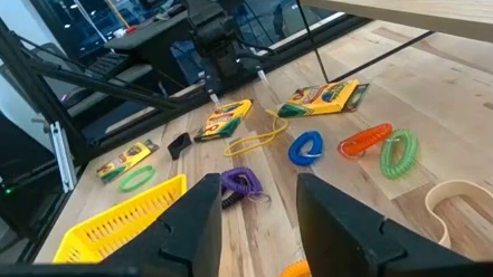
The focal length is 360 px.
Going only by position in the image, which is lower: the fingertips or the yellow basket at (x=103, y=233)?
the yellow basket at (x=103, y=233)
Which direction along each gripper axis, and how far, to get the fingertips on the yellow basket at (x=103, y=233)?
15.9 centimeters left, 20.1 centimeters down, 24.0 centimeters forward
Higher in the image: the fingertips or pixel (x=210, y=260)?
the fingertips
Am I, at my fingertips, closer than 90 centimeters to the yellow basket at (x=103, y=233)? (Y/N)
Y
